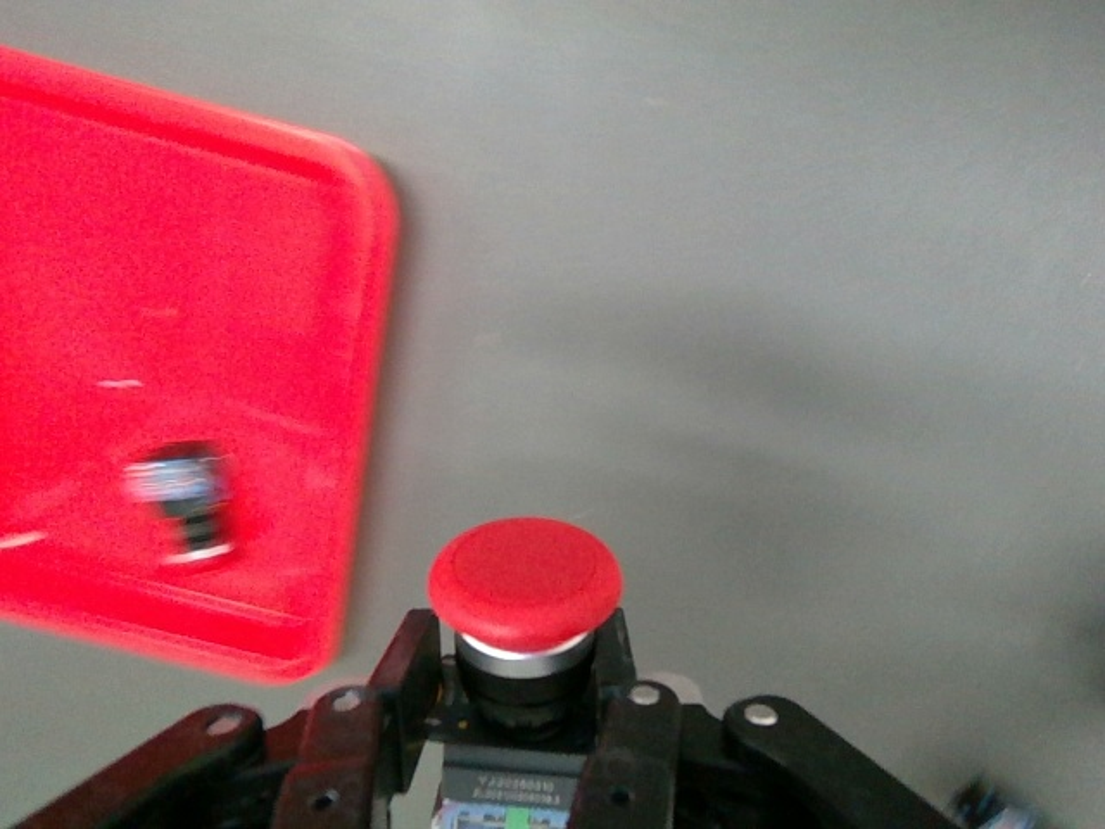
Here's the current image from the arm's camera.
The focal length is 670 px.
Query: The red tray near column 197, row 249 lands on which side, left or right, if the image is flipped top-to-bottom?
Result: left
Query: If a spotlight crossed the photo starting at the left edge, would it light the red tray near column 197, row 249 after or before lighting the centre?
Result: before
